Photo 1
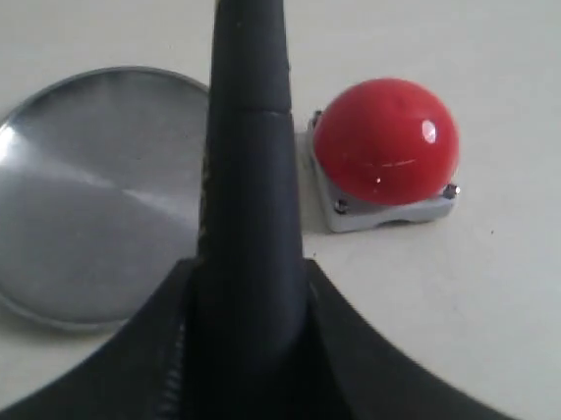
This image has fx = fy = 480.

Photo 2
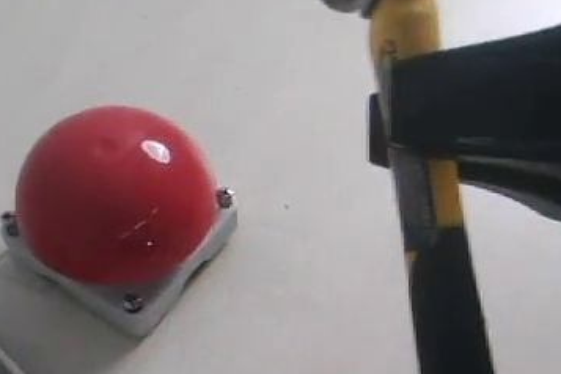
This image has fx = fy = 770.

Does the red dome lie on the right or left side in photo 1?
Right
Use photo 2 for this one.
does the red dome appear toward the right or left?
Left
